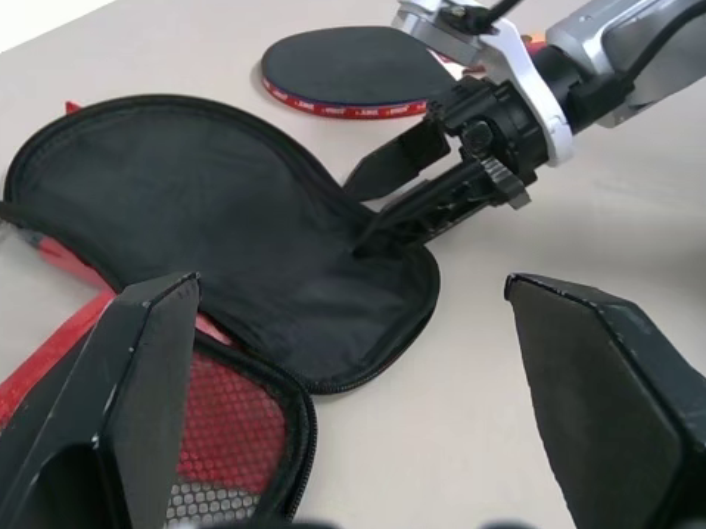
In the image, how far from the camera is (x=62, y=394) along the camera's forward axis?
0.203ft

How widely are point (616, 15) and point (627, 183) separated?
15.2 centimetres

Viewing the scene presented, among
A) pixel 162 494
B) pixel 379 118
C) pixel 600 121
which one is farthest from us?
pixel 379 118

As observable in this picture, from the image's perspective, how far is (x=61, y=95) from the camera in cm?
43.7

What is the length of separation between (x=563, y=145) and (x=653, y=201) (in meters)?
0.15

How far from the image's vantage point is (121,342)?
0.07 meters

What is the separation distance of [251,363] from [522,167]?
0.15m

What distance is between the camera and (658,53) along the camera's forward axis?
0.28m

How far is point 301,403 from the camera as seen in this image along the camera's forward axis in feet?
0.76

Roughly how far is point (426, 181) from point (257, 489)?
167 millimetres

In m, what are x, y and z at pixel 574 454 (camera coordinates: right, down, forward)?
(0.030, 0.026, 0.083)

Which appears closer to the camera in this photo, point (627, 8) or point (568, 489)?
point (568, 489)

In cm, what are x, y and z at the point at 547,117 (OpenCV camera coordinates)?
(8.8, -6.7, 26.7)

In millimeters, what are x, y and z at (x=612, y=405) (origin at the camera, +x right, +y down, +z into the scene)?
(31, 17, 73)

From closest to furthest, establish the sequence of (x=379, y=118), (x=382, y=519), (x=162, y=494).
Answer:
1. (x=162, y=494)
2. (x=382, y=519)
3. (x=379, y=118)

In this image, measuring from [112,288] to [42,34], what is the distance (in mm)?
377

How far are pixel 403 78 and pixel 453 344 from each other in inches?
10.06

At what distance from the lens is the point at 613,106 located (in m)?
0.29

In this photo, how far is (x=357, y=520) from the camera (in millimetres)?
225

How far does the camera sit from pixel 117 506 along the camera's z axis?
6.1 centimetres

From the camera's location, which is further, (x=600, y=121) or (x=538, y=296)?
(x=600, y=121)

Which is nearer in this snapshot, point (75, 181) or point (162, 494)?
point (162, 494)

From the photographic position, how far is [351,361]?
267mm
